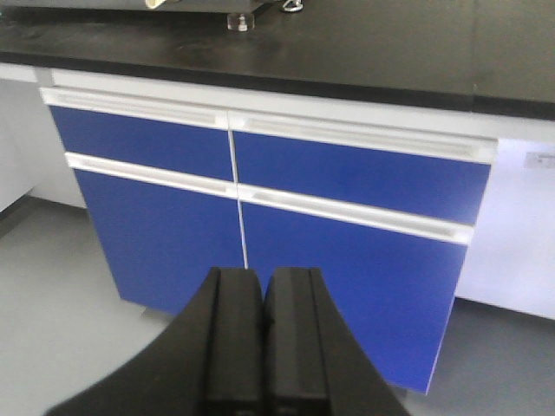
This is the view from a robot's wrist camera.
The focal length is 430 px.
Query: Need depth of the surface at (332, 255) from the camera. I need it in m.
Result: 0.778
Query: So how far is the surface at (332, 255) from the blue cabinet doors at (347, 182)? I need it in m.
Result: 0.165
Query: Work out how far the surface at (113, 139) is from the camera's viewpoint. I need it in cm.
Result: 82.9
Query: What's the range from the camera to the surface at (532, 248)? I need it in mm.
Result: 1034
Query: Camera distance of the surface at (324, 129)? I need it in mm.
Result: 635
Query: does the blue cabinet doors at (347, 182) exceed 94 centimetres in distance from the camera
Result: No.
